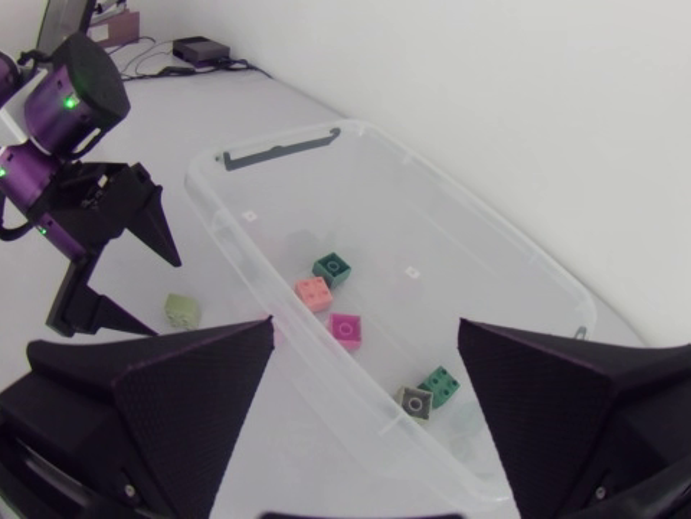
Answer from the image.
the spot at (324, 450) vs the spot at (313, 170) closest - The spot at (324, 450)
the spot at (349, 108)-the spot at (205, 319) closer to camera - The spot at (205, 319)
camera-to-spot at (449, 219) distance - 27 centimeters
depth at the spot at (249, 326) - 9 centimeters
